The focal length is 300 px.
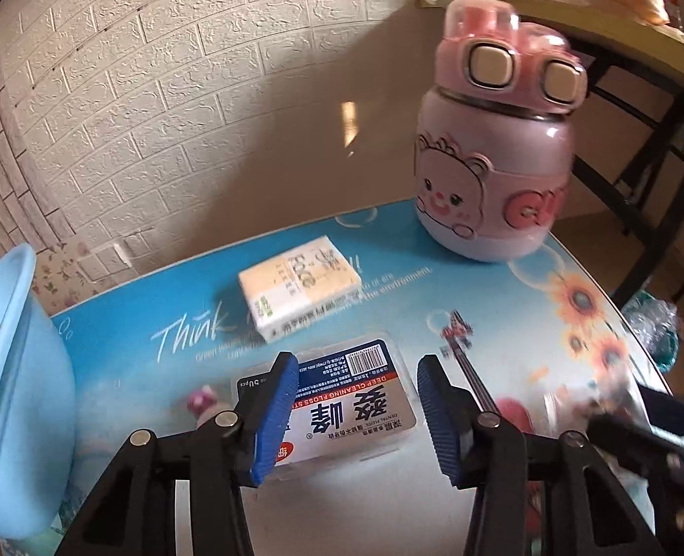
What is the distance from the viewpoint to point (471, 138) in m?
0.130

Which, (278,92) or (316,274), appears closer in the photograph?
(316,274)

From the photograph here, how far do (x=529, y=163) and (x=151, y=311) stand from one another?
264 mm

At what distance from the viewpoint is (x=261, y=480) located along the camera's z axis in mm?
65

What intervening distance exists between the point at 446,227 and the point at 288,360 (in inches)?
4.81

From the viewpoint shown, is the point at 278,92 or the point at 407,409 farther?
the point at 278,92

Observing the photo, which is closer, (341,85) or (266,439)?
(266,439)

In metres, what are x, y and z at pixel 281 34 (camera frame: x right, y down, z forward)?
(-0.113, -0.424, 0.397)

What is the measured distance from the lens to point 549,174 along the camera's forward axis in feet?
0.421

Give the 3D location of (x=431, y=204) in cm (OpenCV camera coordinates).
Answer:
(5.4, -4.5, 17.6)

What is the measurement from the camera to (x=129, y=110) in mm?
417

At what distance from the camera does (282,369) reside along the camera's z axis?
104 mm

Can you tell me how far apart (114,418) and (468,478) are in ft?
0.656

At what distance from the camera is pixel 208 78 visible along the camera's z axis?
1.398ft

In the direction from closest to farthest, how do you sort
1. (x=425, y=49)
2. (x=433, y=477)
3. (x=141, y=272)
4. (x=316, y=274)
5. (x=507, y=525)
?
(x=507, y=525)
(x=433, y=477)
(x=316, y=274)
(x=425, y=49)
(x=141, y=272)

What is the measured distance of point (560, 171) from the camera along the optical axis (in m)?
0.129

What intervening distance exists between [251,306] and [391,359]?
0.080 meters

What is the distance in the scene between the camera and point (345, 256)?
0.682 ft

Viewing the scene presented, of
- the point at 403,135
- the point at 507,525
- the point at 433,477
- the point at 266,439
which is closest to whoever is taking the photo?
the point at 507,525

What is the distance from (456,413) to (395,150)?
0.632 m

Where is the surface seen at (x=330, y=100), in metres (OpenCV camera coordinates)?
(-0.027, -0.339, 0.512)

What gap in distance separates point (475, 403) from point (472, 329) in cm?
8.4

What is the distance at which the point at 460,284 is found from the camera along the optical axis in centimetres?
17.9
